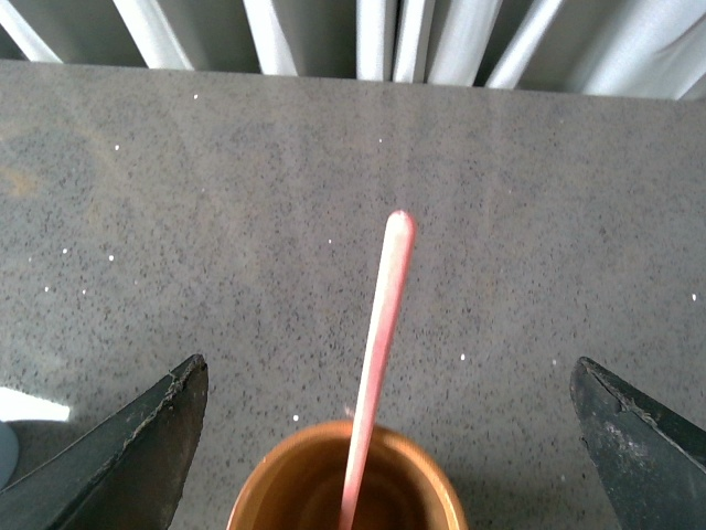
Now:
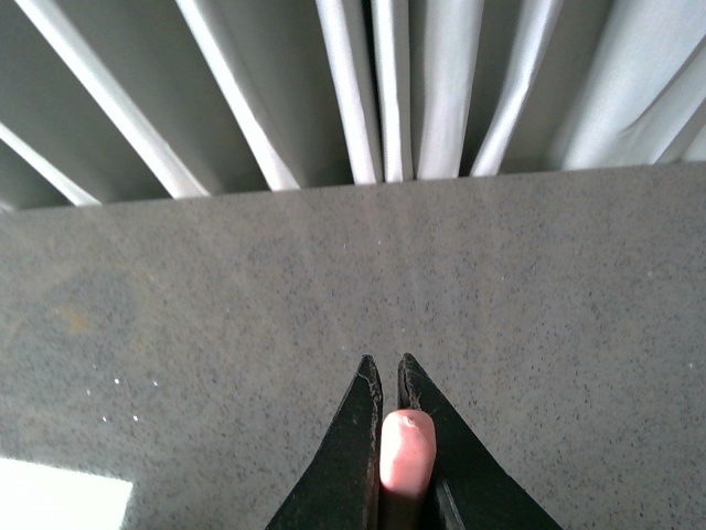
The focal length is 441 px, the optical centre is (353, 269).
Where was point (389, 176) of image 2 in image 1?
[398, 76]
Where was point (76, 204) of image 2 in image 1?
[32, 60]
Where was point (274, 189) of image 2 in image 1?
[267, 73]
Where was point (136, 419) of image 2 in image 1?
[84, 292]
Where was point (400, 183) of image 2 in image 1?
[409, 84]
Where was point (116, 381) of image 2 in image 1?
[64, 251]
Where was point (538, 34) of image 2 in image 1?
out of view
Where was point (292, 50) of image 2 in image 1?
out of view
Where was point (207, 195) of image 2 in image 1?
[191, 70]
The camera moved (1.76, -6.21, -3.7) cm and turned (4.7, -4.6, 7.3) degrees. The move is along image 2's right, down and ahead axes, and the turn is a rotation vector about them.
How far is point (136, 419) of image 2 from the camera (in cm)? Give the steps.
In image 1: (84, 292)
Lens distortion: small
With the camera's turn undone = (84, 292) rotated by (-4.7, 4.6, -7.3) degrees = (135, 357)
Disparity in y = 357 - 419 = -62 px
Pixels from centre = 357 - 269 = 88 px
Depth = (focal length × move down - pixels from centre × move ahead) / disparity = (441 × (-6.21) - 88 × (-3.7)) / (-62) = (-2738.61 - (-325.6)) / (-62) = -2413.01 / (-62) = 38.9 cm
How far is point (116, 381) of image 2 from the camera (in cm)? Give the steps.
In image 1: (64, 251)
Lens distortion: small
With the camera's turn undone = (64, 251) rotated by (-4.7, 4.6, -7.3) degrees = (114, 320)
Disparity in y = 320 - 381 = -61 px
Pixels from centre = 320 - 269 = 51 px
Depth = (focal length × move down - pixels from centre × move ahead) / disparity = (441 × (-6.21) - 51 × (-3.7)) / (-61) = (-2738.61 - (-188.7)) / (-61) = -2549.91 / (-61) = 41.8 cm
